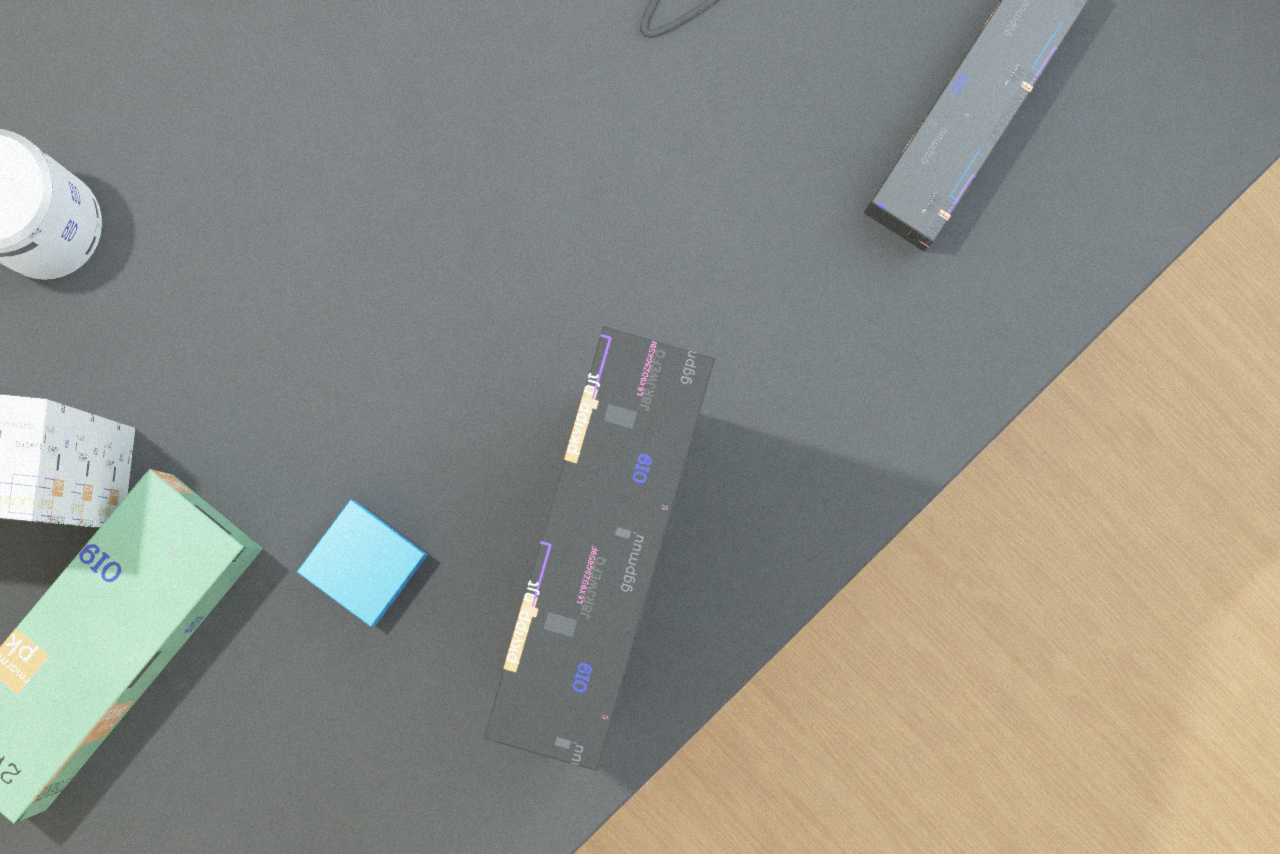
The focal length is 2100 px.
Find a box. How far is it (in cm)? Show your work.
Location: (599, 549)
Edges: (540, 754), (658, 342)
Size in the image = √((658 − 540)² + (754 − 342)²) = 429 px
Actual size ≈ 19.3 cm
Distance from the camera = focal length × actual size ÷ size in the image = 2100 × 19.3 ÷ 429 = 94.5 cm
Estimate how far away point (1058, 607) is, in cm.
189.7
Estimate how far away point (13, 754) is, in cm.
116.0
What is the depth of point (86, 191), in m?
1.225
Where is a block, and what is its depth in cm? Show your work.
Location: (362, 563)
Edges: (324, 535), (400, 591)
Size in the image = √((400 − 324)² + (591 − 535)²) = 94 px
Actual size ≈ 5.5 cm
Distance from the camera = focal length × actual size ÷ size in the image = 2100 × 5.5 ÷ 94 = 122.9 cm
